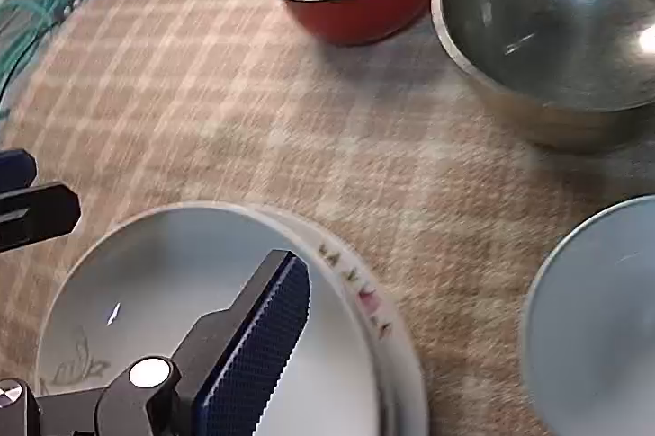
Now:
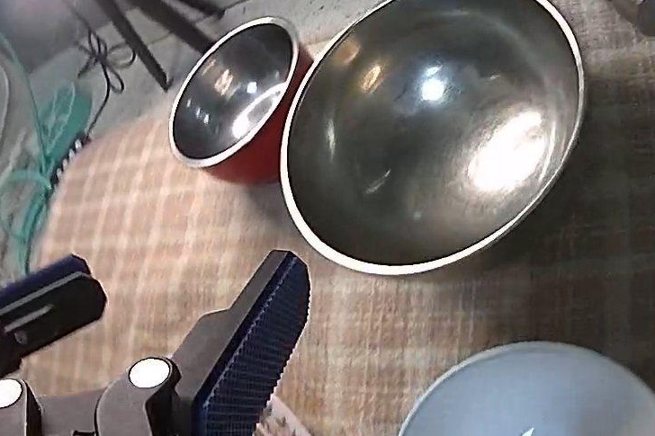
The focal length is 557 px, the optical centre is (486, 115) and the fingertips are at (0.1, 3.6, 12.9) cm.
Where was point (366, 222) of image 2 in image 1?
[504, 75]
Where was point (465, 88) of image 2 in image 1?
out of view
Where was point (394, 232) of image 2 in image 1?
[529, 91]
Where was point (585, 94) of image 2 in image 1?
out of view
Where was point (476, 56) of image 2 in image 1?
out of view
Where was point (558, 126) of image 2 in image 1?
out of view
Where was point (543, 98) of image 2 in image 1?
out of view
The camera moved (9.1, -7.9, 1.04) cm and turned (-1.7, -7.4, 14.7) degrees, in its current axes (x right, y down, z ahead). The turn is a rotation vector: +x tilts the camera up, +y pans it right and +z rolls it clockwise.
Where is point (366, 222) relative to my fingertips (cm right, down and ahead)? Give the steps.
Same point in image 1: (504, 75)
Lens distortion: small
Corrected for the turn = (504, 75) rotated by (1.7, 7.4, -14.7) degrees = (563, 45)
Parallax in x = 563 - 366 = 197 px
Pixels from centre = 563 - 486 = 77 px
Depth = (focal length * move right - pixels from centre * move ahead) / parallax = (557 * 9.1 - 77 * 1.04) / 197 = (5068.7 - 80.08) / 197 = 4988.62 / 197 = 25.3 cm
Right of the camera ≈ -5.6 cm
Down from the camera ≈ 5.0 cm
From the fingertips = (right, down, depth) - fingertips = (-5.6, 5.0, 25.3) - (0.1, 3.6, 12.9) = (-5.7, 1.4, 12.4) cm
Between the fingers? no
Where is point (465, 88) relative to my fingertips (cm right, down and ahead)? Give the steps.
Same point in image 1: out of view, so can't triangulate
Estimated depth ≈ 26.7 cm
Right of the camera = (x - centre x) * depth / focal length = (465 - 486) * 26.7 / 557 = -1.0 cm
Down from the camera = (y - centre y) * depth / focal length = (88 - 115) * 26.7 / 557 = -1.3 cm
From the fingertips = (right, down, depth) - fingertips = (-1.0, -1.3, 26.7) - (0.1, 3.6, 12.9) = (-1.1, -4.9, 13.8) cm
Between the fingers? no
